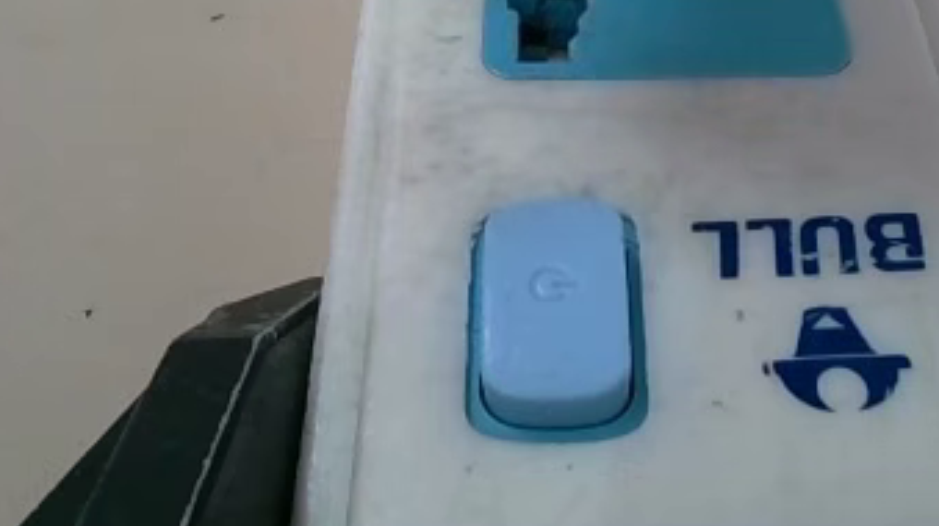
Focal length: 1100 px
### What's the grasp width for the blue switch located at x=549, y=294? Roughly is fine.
~11 millimeters.

